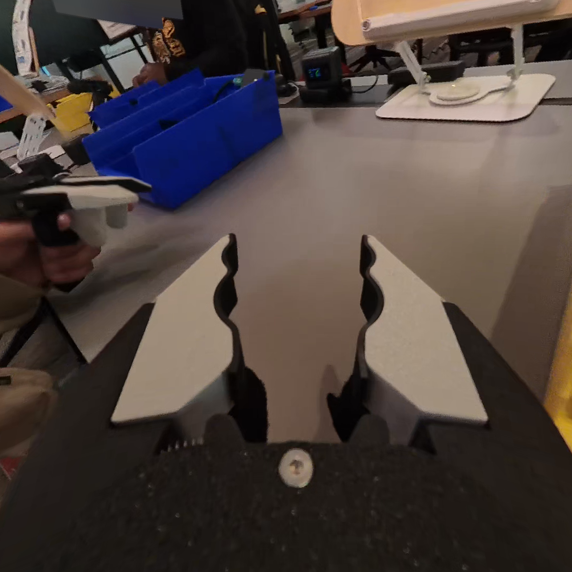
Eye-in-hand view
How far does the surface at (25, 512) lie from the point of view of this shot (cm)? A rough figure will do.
It's roughly 5 cm from the lens.
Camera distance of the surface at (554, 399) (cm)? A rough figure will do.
Maybe 11 cm.
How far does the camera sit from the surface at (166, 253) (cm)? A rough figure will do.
The camera is 38 cm from the surface at (166, 253).
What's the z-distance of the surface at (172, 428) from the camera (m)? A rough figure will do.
About 0.07 m from the camera.
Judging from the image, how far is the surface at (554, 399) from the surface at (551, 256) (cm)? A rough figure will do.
Around 17 cm, point to point.
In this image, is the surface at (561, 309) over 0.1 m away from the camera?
Yep.
